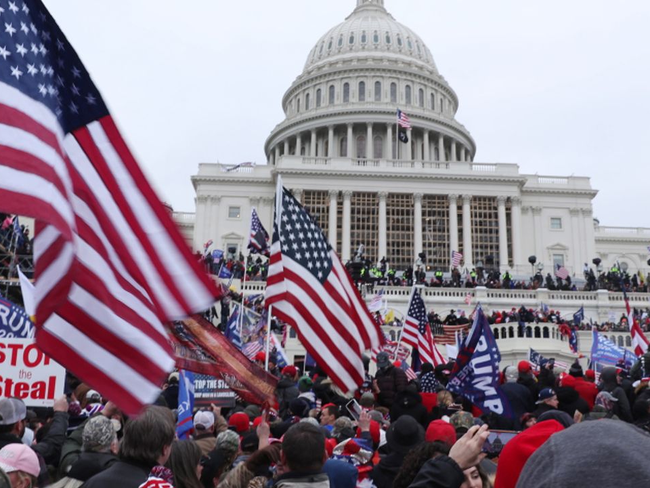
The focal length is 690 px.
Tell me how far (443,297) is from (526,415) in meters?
33.6

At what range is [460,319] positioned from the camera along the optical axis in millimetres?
30613

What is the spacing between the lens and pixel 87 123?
443 cm

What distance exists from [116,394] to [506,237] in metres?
55.7

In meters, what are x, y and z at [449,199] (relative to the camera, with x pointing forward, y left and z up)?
(57.36, -10.40, 3.69)

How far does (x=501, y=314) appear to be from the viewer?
33.2 metres

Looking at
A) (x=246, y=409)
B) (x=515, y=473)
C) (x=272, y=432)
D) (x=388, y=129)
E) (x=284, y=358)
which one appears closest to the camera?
(x=515, y=473)

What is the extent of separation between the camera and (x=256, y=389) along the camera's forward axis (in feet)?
26.2

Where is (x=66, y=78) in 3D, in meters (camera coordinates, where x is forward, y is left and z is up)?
(4.39, 1.60, 1.02)

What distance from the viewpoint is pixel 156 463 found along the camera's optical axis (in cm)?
385

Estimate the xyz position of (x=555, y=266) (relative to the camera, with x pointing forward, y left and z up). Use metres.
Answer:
(52.92, -17.84, -1.75)

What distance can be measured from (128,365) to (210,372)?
339cm

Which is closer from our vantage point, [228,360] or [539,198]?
[228,360]

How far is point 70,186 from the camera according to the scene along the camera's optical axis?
4225 mm

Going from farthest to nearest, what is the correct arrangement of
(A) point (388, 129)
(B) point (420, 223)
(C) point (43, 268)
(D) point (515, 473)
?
1. (A) point (388, 129)
2. (B) point (420, 223)
3. (C) point (43, 268)
4. (D) point (515, 473)

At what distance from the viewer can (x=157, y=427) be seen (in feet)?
12.6

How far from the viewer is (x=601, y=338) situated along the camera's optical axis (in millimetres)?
17572

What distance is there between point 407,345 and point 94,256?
10429 mm

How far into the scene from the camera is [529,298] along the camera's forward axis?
40.0 metres

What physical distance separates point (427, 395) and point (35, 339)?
19.8ft

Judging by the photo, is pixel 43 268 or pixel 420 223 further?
pixel 420 223

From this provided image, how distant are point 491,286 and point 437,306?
4134 mm

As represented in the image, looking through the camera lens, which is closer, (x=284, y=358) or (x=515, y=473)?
(x=515, y=473)
